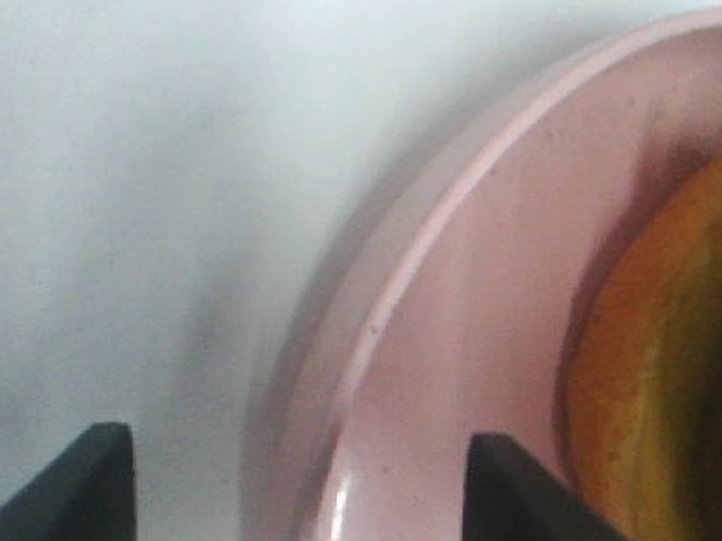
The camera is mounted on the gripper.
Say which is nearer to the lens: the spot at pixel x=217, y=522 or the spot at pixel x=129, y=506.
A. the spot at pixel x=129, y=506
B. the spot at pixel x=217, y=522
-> A
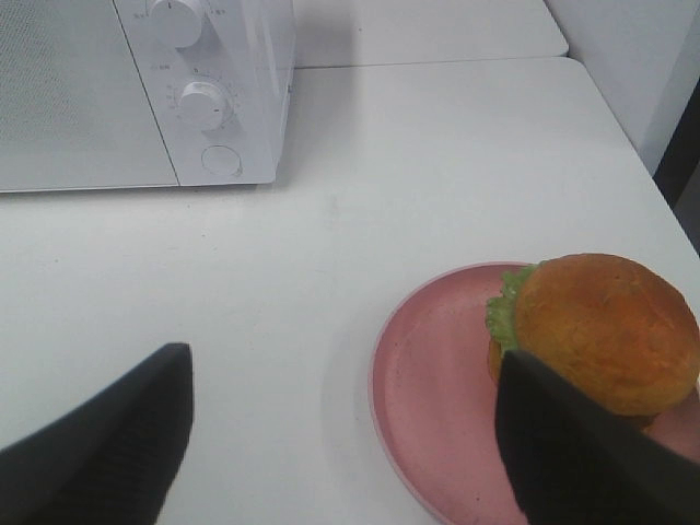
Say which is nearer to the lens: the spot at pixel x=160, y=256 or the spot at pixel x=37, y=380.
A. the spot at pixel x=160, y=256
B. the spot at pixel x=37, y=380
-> B
